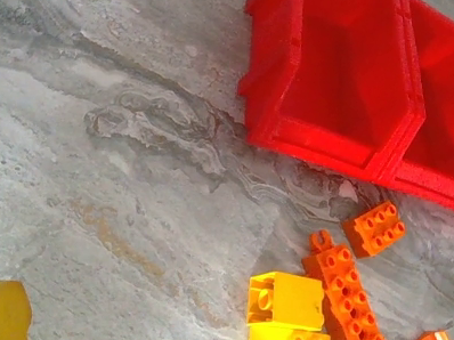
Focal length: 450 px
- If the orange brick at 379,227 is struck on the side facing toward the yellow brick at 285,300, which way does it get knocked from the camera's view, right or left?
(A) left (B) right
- B
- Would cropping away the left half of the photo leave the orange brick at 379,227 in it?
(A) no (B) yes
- B
